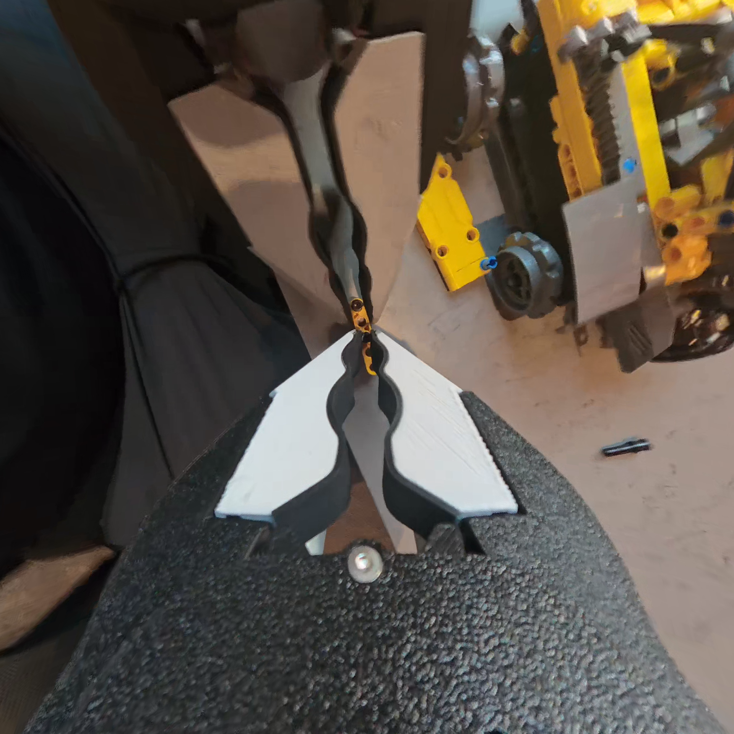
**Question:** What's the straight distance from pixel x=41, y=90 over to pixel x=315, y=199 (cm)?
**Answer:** 25.8 centimetres.

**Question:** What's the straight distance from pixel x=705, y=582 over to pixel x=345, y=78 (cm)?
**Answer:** 32.9 centimetres.

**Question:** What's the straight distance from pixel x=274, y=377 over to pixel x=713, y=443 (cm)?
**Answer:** 30.2 centimetres.

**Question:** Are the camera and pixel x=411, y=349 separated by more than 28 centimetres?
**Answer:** Nope.

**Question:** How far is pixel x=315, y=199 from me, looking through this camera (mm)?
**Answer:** 153 millimetres.

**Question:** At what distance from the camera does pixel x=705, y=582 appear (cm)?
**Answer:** 19.7 centimetres.

